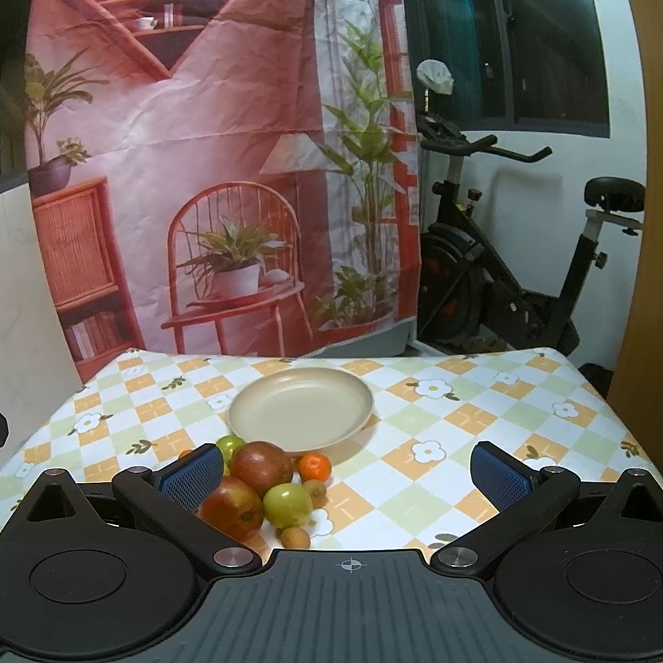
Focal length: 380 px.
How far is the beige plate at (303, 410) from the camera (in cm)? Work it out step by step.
Real size ≈ 19.6 cm
Opposite edges: (229, 426), (371, 393)
Apparent size = sqrt((371 - 229)^2 + (426 - 393)^2) = 146 px
Depth = focal length * real size / apparent size = 380 * 19.6 / 146 = 51.0 cm
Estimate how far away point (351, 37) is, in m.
0.922
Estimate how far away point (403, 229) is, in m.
1.336
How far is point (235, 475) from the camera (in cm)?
36.4
